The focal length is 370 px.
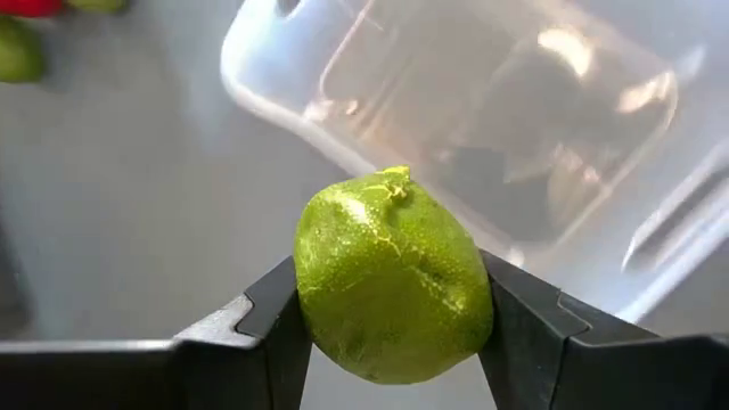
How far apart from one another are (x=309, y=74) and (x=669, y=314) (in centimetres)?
24.7

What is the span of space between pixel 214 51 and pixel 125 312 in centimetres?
21.5

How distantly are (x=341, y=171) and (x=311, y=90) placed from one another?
0.06 m

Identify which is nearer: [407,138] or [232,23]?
[407,138]

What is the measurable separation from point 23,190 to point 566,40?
42.5 centimetres

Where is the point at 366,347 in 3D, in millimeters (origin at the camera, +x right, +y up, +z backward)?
(1, -31, -81)

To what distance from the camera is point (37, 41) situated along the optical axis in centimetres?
29.5

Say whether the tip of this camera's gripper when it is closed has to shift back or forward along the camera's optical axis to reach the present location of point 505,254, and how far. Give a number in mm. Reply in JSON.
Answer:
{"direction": "forward", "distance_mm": 105}

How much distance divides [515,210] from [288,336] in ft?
0.57

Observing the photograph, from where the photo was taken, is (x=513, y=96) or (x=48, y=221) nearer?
(x=513, y=96)

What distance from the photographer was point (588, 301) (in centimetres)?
20.6

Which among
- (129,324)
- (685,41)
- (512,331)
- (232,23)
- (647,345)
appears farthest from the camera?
(129,324)

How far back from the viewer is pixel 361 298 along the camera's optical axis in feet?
0.25

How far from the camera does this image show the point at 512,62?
0.677 feet

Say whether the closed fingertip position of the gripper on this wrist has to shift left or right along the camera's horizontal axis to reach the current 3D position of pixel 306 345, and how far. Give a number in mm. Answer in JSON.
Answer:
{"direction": "left", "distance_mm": 24}

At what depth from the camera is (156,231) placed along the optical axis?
28.1 centimetres

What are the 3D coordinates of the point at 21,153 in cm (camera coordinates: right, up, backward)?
(-29.1, 4.4, -31.3)

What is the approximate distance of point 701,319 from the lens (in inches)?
7.60

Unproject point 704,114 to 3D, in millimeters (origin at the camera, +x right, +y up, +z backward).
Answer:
(171, 45, -185)

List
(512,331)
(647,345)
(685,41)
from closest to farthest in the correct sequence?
(647,345) → (512,331) → (685,41)

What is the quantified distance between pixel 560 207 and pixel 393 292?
0.17 metres

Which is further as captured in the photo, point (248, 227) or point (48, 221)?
point (48, 221)

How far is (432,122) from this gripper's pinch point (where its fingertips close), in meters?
0.13

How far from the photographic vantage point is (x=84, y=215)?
0.981 ft

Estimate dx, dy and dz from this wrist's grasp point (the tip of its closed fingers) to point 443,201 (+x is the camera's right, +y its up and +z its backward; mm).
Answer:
(37, 21, -112)

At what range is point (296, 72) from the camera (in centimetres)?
24.0

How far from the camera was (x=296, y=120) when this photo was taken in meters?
0.24
